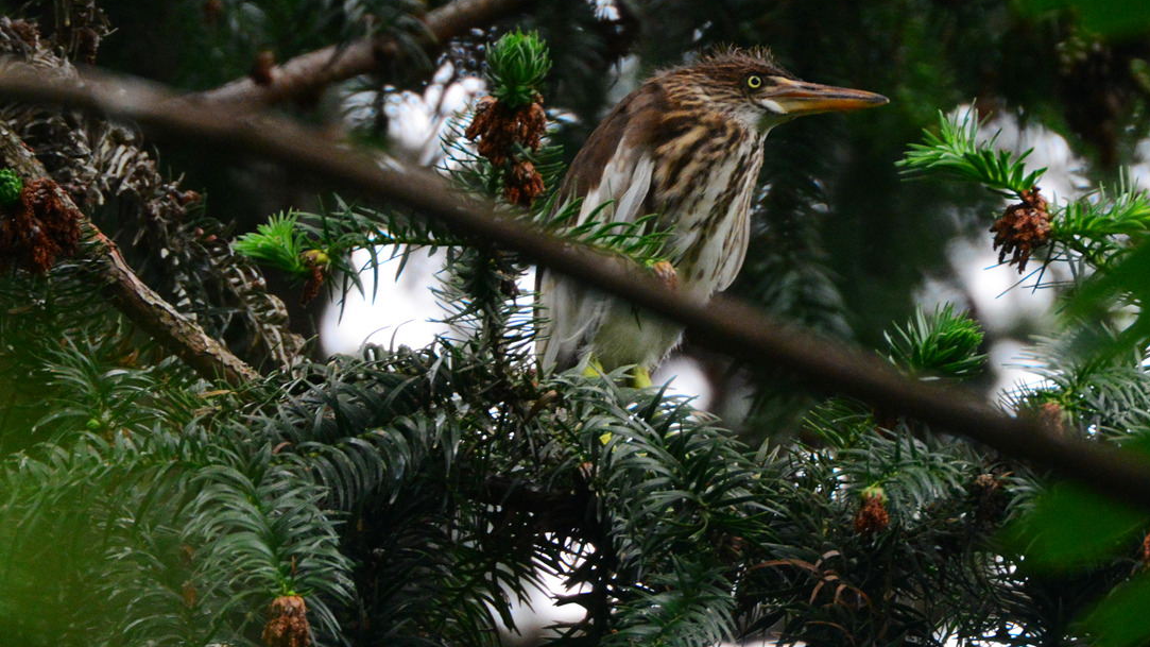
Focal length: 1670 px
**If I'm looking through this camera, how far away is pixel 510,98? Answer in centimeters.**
I'd estimate 57.1 centimeters.

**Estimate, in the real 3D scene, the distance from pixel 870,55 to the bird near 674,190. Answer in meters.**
It comes to 0.156 meters.

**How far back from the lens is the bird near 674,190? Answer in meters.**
The depth is 0.880 meters.

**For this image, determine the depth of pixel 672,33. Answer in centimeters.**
Pixel 672,33 sits about 95.8 centimeters away.

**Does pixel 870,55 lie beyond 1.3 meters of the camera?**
no

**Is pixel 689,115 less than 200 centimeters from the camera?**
yes

